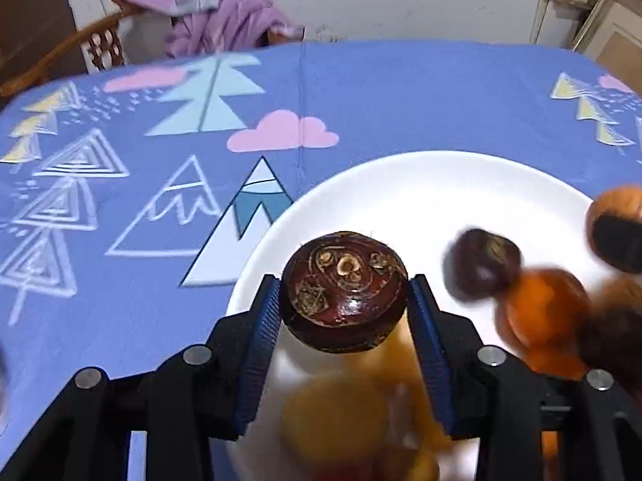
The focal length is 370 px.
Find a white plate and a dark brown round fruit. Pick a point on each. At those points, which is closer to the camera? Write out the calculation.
White plate: pixel (409, 182), depth ~ 22.7 cm
Dark brown round fruit: pixel (344, 292), depth ~ 10.9 cm
Depths: 10.9 < 22.7
Answer: dark brown round fruit
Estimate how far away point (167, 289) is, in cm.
19.4
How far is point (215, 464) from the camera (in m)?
0.131
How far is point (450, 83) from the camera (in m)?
0.361
